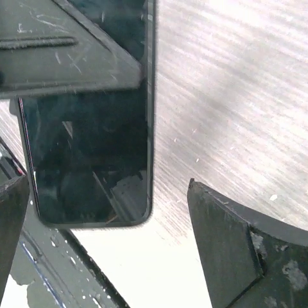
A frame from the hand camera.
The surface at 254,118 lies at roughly 301 mm from the camera.
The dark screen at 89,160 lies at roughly 159 mm from the camera.
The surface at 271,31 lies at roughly 312 mm from the camera.
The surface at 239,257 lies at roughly 96 mm from the camera.
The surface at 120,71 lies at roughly 136 mm from the camera.
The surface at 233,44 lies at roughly 323 mm from the camera.
